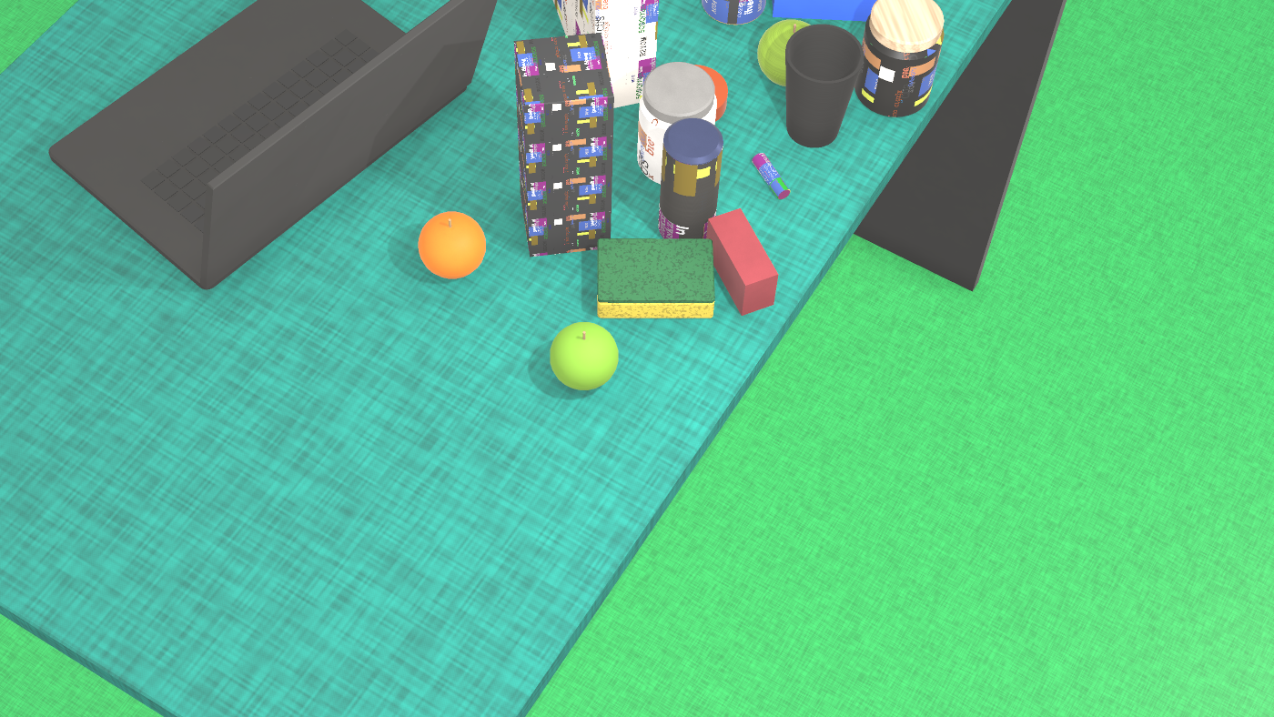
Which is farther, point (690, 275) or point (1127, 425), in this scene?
point (1127, 425)

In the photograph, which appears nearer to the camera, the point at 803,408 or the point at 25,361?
the point at 25,361

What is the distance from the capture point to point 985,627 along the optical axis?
2440 mm

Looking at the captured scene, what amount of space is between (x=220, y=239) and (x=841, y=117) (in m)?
0.60

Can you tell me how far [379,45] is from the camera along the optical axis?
1.87 m

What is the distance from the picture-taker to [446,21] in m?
1.64

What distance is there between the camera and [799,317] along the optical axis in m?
2.69

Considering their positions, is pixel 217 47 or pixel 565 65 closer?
pixel 565 65

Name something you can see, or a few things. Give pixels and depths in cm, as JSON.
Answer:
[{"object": "jar", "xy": [900, 55], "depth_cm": 177.2}, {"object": "battery", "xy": [771, 176], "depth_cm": 178.9}]

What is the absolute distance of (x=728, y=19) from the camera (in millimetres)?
1899

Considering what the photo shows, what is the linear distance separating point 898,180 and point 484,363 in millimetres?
1101

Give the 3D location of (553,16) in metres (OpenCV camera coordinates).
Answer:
(-0.085, -0.347, 1.909)

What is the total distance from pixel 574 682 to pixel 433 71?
94.8cm

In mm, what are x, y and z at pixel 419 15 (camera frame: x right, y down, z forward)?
(-220, -349, 1906)

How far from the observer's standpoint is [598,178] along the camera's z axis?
1663mm

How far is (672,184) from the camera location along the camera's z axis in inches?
66.16

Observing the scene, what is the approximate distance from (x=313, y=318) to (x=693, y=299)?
34.5 cm

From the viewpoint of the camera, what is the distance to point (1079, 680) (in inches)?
94.64
